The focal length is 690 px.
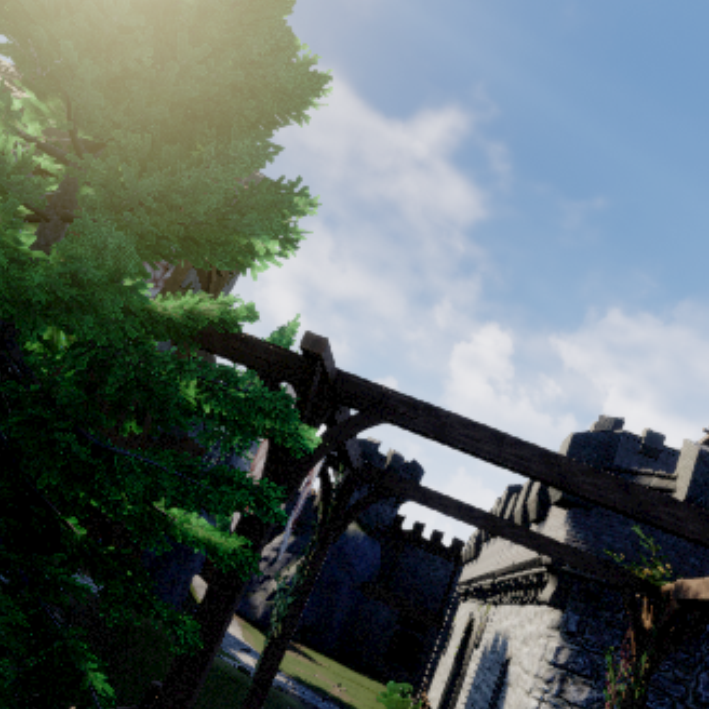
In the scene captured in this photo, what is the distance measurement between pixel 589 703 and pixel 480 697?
9.32m

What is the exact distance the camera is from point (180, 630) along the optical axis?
228 inches

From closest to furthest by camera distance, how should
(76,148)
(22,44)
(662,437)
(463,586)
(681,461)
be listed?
(22,44) < (76,148) < (681,461) < (463,586) < (662,437)

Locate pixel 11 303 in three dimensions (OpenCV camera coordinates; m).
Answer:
(-2.07, -0.30, 4.23)

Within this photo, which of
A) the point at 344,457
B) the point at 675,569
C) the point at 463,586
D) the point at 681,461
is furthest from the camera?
the point at 463,586

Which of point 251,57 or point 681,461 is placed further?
point 681,461

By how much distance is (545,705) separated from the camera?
54.3 ft

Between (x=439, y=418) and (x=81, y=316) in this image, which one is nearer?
(x=81, y=316)

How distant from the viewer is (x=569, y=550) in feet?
41.7

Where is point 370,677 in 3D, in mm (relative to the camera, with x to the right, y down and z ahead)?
(1158, 22869, 48556)

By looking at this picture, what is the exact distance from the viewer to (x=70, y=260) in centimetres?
391

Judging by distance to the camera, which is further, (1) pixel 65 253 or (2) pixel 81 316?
(2) pixel 81 316

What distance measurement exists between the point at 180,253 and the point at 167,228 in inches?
24.4

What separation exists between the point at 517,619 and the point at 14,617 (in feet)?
71.3

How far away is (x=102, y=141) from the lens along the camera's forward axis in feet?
17.3

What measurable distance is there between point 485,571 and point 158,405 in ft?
101

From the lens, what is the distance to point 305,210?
642 cm

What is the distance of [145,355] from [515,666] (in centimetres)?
1893

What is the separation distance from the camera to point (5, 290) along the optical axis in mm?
3906

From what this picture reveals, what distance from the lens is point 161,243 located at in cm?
501

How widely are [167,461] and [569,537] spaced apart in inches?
610

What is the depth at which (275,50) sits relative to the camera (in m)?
4.80

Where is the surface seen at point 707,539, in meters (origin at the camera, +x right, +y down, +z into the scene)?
(3.73, 1.96, 7.20)
